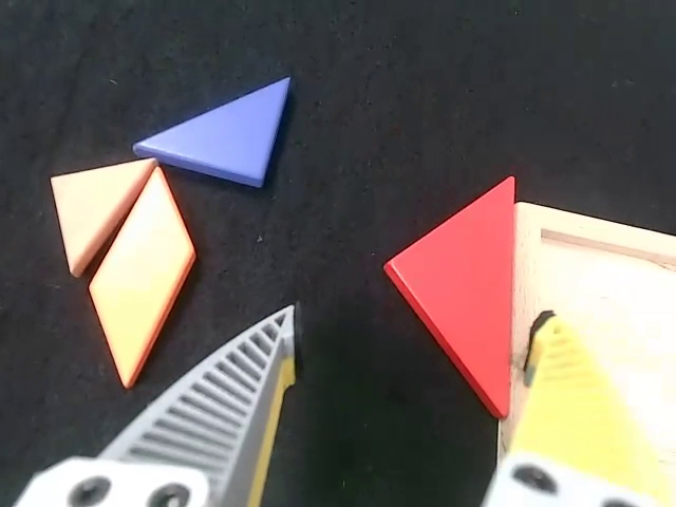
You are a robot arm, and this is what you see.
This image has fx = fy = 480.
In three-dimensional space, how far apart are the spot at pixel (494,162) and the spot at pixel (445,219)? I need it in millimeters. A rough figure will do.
38 mm.
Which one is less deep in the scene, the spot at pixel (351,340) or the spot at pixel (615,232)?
The spot at pixel (351,340).
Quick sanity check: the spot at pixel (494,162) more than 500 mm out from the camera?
Nope.
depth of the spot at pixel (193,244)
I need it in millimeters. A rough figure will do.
175 mm.
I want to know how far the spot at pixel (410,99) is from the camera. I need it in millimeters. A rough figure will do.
213 mm.
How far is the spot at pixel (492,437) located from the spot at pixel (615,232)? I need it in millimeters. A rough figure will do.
99 mm.
